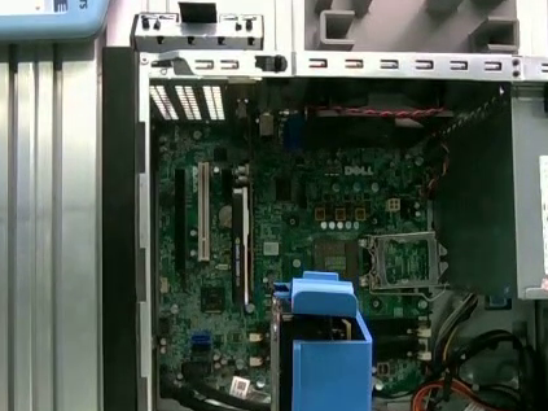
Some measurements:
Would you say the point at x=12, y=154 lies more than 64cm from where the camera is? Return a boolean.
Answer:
False
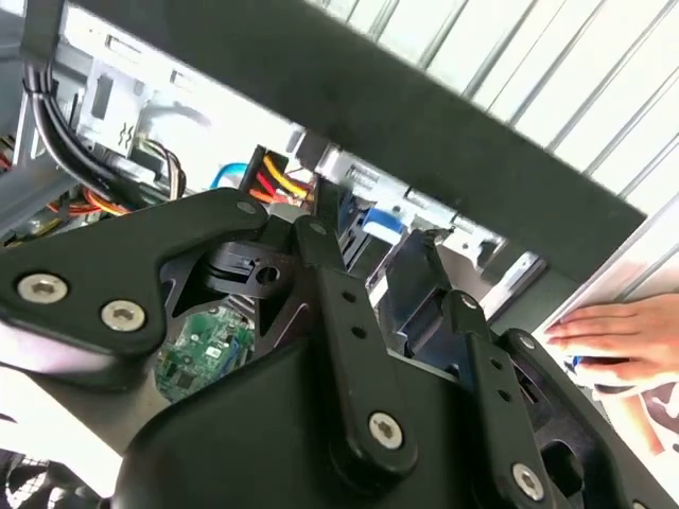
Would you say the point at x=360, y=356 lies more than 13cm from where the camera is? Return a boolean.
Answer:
False
